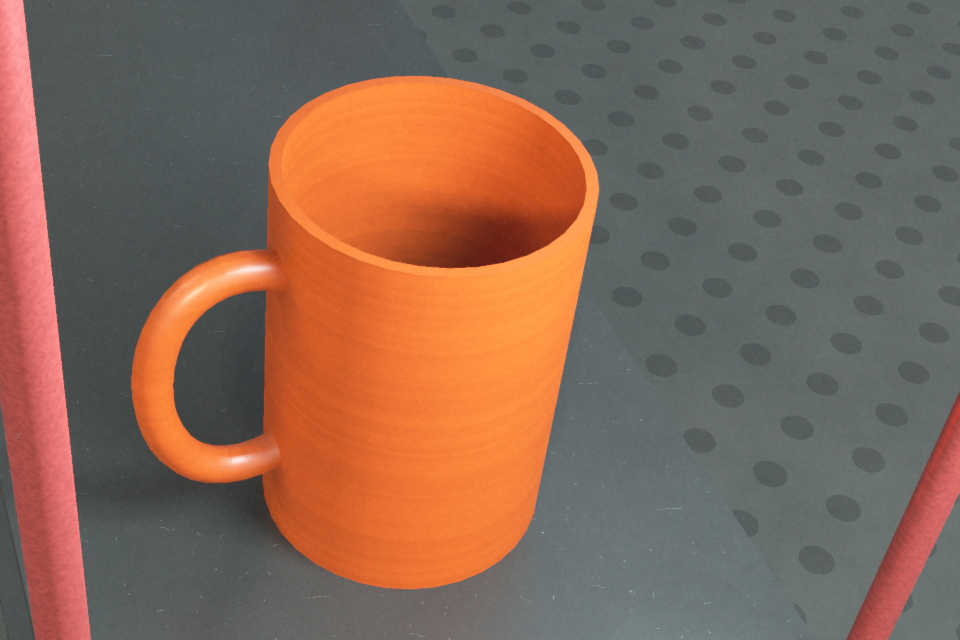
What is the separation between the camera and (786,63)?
1.188 meters

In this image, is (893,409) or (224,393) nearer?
(224,393)

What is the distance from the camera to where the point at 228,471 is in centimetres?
39.6

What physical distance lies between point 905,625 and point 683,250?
307 mm

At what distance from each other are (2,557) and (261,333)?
0.328m

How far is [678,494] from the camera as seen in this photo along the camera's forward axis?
1.464 feet

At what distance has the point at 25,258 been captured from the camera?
202 millimetres

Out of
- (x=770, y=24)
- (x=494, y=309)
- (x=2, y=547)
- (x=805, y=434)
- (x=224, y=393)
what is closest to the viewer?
(x=494, y=309)

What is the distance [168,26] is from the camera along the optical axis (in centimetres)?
60.1

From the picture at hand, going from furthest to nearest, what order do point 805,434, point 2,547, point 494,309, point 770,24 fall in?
1. point 770,24
2. point 805,434
3. point 2,547
4. point 494,309

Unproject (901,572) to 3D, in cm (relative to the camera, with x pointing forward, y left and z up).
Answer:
(36.3, -10.1, -6.1)

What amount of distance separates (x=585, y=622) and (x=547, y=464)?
57 mm

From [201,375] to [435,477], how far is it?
4.39 inches

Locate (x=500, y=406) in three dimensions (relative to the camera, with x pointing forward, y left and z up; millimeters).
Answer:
(371, -5, -21)

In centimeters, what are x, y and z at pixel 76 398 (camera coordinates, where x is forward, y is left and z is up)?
(44.8, 12.0, -2.3)

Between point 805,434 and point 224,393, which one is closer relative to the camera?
point 224,393

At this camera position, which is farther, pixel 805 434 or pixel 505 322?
pixel 805 434

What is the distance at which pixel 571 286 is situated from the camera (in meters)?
0.364

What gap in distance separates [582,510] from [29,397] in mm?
243

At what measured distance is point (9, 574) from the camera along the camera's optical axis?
732 mm

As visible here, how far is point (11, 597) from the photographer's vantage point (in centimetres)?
72.2

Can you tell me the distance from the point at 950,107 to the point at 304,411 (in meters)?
0.907

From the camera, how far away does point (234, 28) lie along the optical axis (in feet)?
1.987
